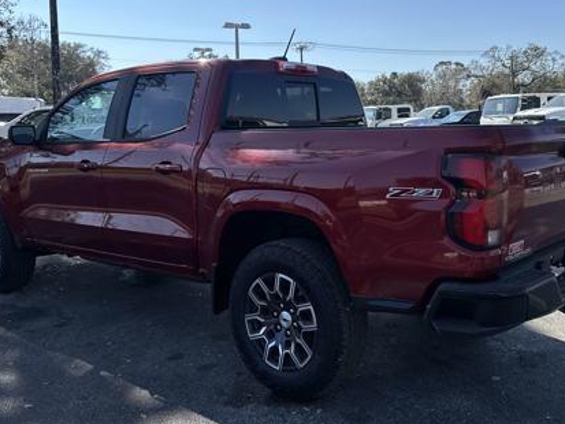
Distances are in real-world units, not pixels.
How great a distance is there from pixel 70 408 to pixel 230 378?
0.91m

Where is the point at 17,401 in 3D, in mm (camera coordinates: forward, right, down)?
(3727, -1508, 1075)

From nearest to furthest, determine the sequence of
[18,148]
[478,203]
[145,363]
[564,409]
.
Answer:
[478,203] → [564,409] → [145,363] → [18,148]

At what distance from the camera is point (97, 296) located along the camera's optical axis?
5.72m

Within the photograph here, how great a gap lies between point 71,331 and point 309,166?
259cm

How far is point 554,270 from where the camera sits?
3.36 meters

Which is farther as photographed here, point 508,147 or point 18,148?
point 18,148

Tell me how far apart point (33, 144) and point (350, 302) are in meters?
3.20

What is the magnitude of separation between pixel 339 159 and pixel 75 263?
4.63 metres

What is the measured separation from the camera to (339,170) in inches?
123

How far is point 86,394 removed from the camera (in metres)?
3.78

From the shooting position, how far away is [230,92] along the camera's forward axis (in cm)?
398

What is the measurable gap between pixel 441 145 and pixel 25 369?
3.01m

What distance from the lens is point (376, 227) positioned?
302cm

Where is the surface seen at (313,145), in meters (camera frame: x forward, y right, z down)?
(3.27, 0.17, -0.35)

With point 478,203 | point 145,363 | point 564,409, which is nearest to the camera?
point 478,203

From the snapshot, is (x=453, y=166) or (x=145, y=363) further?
(x=145, y=363)

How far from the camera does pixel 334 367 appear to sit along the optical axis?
330cm

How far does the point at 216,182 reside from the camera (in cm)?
372

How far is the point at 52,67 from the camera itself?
680 inches

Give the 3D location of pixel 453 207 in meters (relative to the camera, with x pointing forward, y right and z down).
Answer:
(2.78, 0.77, -0.02)

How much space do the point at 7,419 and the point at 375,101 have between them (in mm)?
77413
